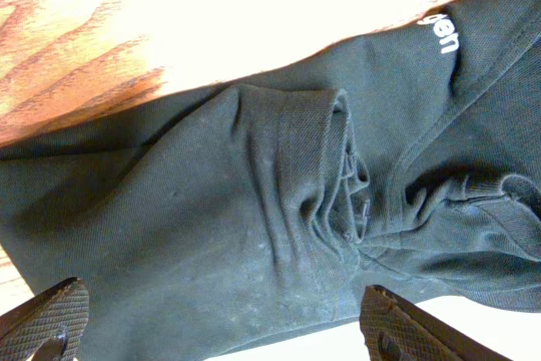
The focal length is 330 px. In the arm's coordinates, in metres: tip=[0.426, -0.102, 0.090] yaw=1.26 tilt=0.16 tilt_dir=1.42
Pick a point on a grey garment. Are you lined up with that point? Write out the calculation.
Grey garment: at (273, 191)
Where the gripper would land: (199, 180)
Offset right in the image ≈ 0.035 m
Offset up in the image ≈ -0.001 m
Image right, in the arm's axes = (cos(yaw), sin(yaw)) = (cos(1.26), sin(1.26)) = (0.306, 0.952)
Image up, in the arm's axes = (-sin(yaw), cos(yaw)) = (-0.952, 0.306)
Move = offset right × image right + offset up × image up = 0.035 × (0.306, 0.952) + (-0.001) × (-0.952, 0.306) = (0.012, 0.033) m
New position = tip + move = (0.426, -0.102) + (0.012, 0.033) = (0.438, -0.069) m
Distance to move = √(0.012² + 0.033²) = 0.035 m
Lined up (within 0.02 m)? 0.035 ≥ 0.02, so no
